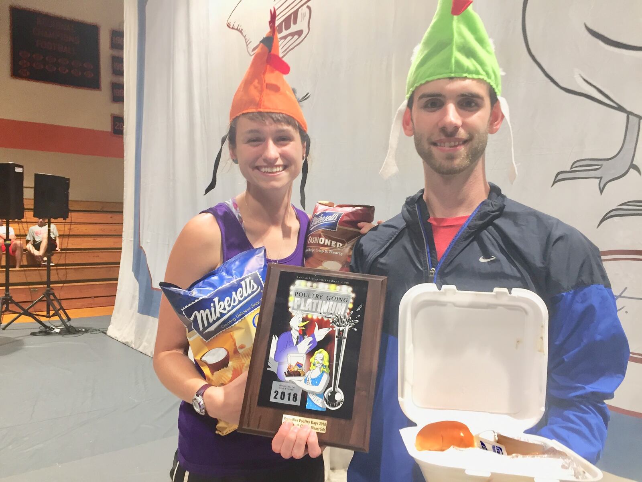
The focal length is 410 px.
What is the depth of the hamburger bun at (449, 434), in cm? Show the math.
Opposite edges: (415, 443), (474, 436)
True size ≈ 8.5 cm
Size in pixels = √((474 - 415)² + (443 - 436)²) = 59 px
Distance from the camera = focal length · true size / size in pixels = 410 · 8.5 / 59 = 59.1 cm
